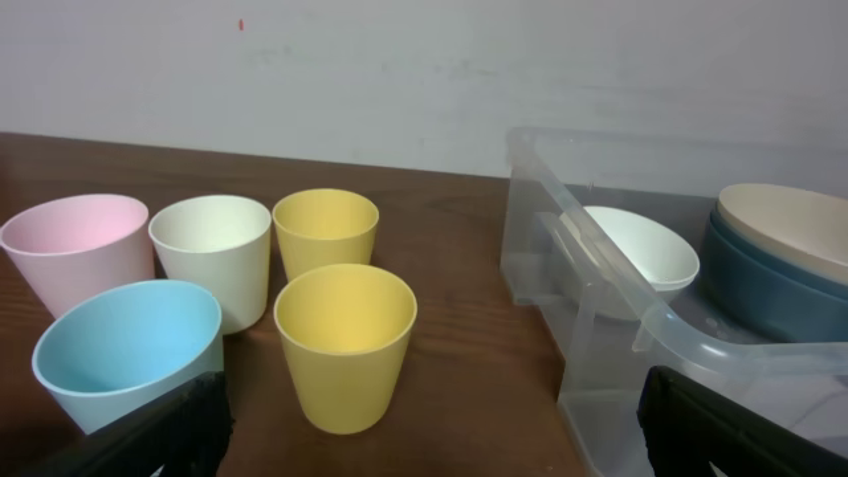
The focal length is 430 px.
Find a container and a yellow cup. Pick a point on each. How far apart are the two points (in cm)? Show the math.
Container: pixel (655, 176), depth ≈ 40.1 cm
Yellow cup: pixel (346, 306), depth ≈ 27.3 cm
Difference in the image plane ≈ 28.3 cm
Depth difference = 40.1 − 27.3 = 12.8 cm
Straight-line distance = √(difference in the image plane² + depth difference²) = √(28.3² + 12.8²) = 31.1 cm
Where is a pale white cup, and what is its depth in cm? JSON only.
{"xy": [210, 231], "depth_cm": 32.5}
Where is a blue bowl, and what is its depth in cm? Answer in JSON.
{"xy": [778, 298], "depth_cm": 33.8}
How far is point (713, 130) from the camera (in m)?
0.582
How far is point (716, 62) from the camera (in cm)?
53.6
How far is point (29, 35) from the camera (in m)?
0.511
